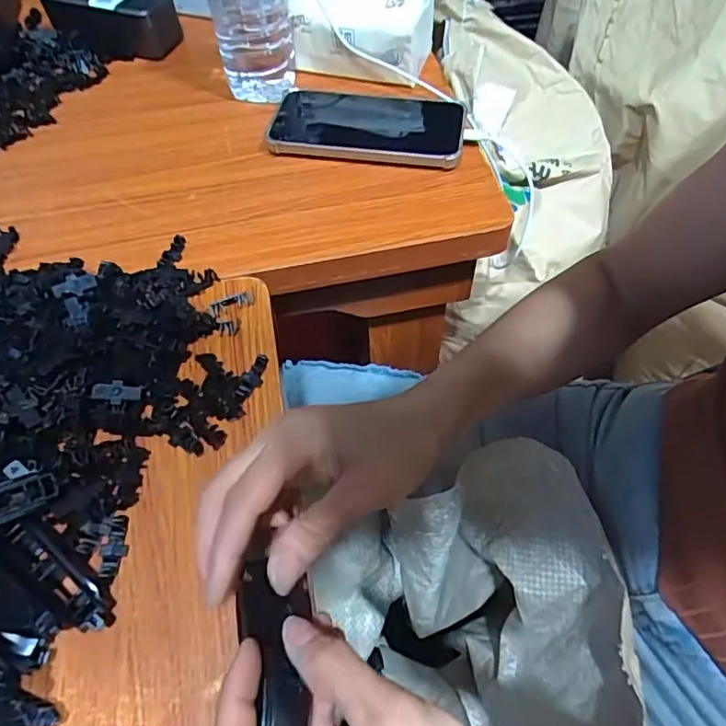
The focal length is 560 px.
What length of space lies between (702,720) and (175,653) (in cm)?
30.5

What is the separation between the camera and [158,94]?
1.738ft

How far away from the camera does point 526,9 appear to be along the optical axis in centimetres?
116.4

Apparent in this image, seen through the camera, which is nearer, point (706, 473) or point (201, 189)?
point (706, 473)

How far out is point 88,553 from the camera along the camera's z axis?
0.310 metres

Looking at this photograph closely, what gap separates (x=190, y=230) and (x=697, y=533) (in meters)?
0.396

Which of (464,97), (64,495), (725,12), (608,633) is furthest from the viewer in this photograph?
(725,12)

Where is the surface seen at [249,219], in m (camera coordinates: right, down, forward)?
(-0.090, -0.115, 0.443)

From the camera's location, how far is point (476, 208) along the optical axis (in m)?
0.441

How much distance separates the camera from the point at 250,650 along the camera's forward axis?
0.735ft

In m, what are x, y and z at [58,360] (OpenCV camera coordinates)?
(-0.179, -0.003, 0.336)

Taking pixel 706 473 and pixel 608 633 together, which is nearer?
pixel 706 473

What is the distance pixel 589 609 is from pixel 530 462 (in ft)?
0.377

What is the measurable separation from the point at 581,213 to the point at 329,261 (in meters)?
0.376

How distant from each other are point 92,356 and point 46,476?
0.238 ft

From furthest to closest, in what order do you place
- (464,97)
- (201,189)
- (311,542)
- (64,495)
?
(464,97) → (201,189) → (64,495) → (311,542)

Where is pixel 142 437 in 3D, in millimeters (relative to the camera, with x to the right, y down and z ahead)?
(-132, 44, 344)

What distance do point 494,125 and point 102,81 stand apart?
1.426 feet

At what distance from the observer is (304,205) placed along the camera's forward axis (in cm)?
44.8

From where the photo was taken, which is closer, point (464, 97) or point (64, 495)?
point (64, 495)

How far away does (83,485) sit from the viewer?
323 mm

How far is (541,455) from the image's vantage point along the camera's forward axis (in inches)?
15.00

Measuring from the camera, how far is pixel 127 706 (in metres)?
0.280
